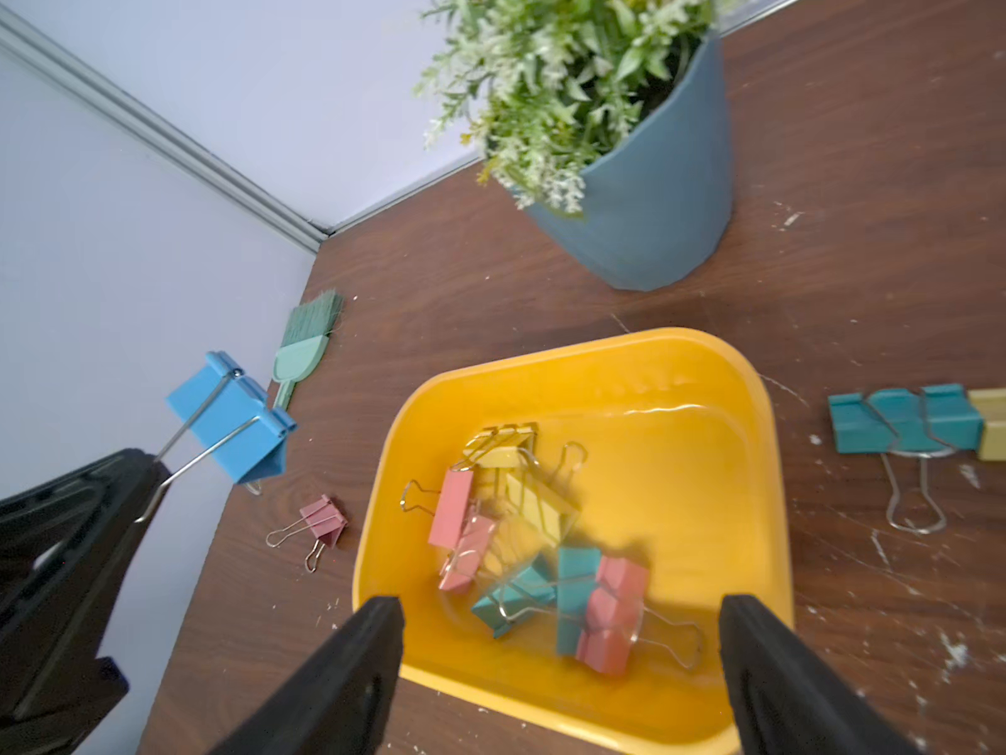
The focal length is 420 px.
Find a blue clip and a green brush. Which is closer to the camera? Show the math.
Blue clip: pixel (248, 454), depth ≈ 16.3 cm
Green brush: pixel (311, 321), depth ≈ 60.1 cm
Comparison: 16.3 < 60.1
Answer: blue clip
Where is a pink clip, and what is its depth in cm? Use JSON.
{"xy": [458, 478], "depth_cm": 31.2}
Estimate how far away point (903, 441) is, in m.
0.192
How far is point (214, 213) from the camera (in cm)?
59.6
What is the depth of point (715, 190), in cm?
24.5
